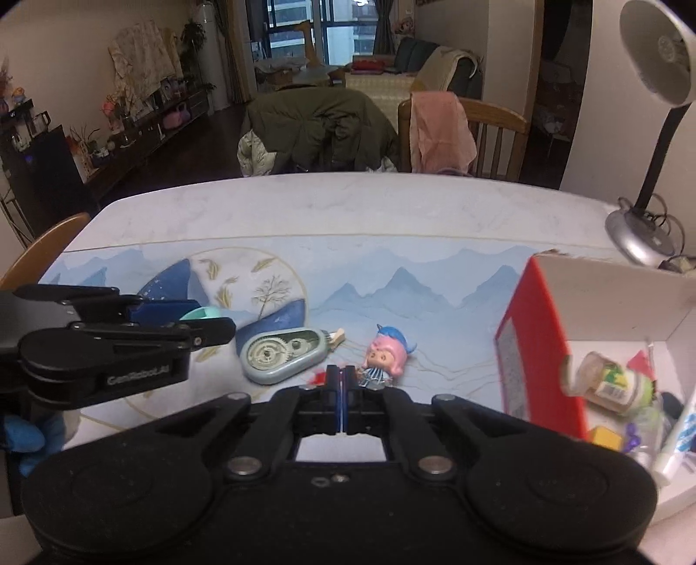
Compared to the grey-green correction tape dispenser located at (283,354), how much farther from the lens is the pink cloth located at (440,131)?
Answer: About 631 mm.
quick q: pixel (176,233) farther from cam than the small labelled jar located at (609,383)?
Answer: Yes.
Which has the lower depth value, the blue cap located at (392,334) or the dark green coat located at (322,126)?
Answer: The blue cap.
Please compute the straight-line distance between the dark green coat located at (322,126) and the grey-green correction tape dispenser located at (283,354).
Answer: About 1029 mm.
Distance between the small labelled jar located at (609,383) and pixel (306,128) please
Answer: About 1168 mm.
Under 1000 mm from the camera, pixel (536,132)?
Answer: No.
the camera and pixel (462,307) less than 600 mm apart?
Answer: Yes.
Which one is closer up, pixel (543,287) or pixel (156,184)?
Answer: Pixel (543,287).
